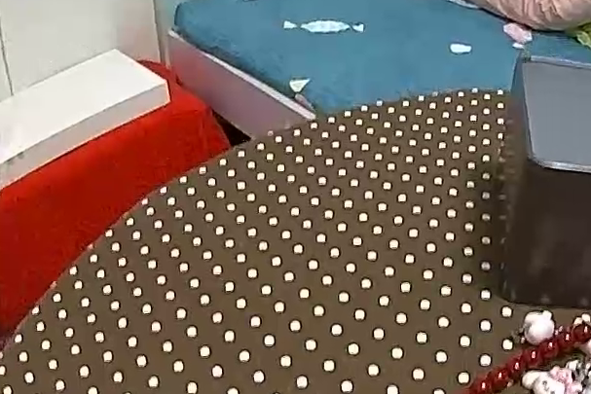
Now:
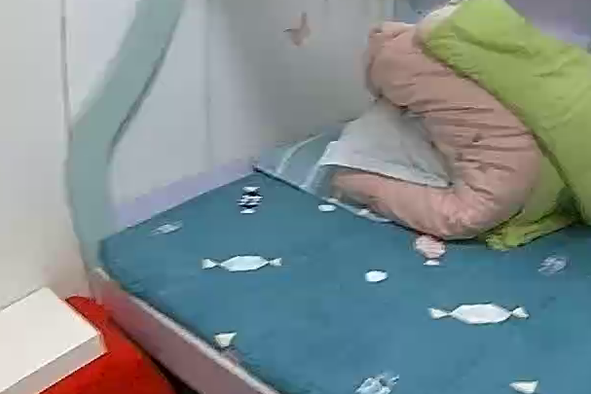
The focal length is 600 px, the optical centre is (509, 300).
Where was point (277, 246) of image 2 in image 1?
[361, 15]
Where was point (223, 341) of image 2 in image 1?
[295, 87]
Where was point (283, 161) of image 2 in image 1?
out of view
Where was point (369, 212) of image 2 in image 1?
out of view
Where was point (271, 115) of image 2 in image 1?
out of view
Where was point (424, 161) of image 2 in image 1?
out of view
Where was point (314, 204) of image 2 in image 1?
out of view
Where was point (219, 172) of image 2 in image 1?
out of view
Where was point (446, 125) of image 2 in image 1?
out of view
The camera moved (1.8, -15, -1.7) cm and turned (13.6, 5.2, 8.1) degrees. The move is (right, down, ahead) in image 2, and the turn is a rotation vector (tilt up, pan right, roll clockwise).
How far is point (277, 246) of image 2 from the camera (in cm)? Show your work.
In image 1: (361, 15)
Lens distortion: too large to triangulate
Depth by eye ≈ 122.6 cm
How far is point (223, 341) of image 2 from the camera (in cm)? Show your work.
In image 1: (295, 87)
Lens distortion: too large to triangulate
Depth by eye ≈ 95.4 cm
